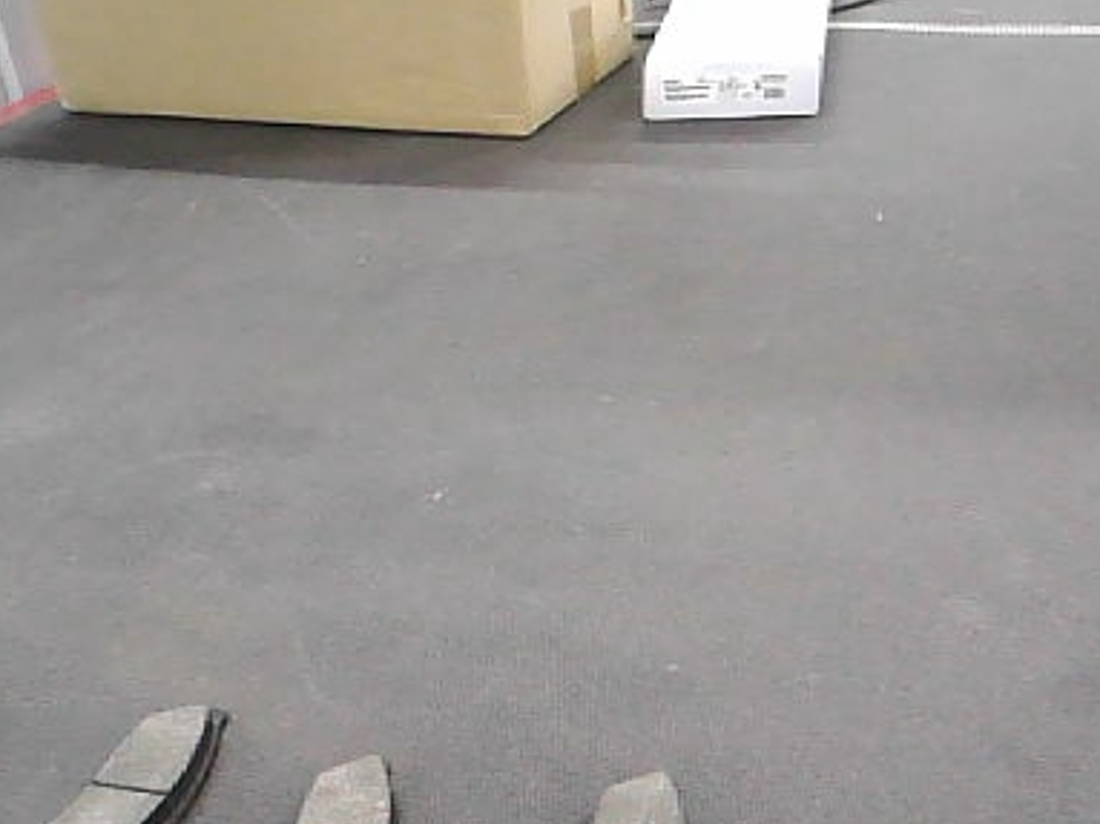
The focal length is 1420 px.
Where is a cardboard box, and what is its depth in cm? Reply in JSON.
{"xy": [483, 53], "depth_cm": 110.8}
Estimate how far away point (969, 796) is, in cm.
49.1
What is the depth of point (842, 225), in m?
0.94
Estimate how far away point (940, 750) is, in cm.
51.1
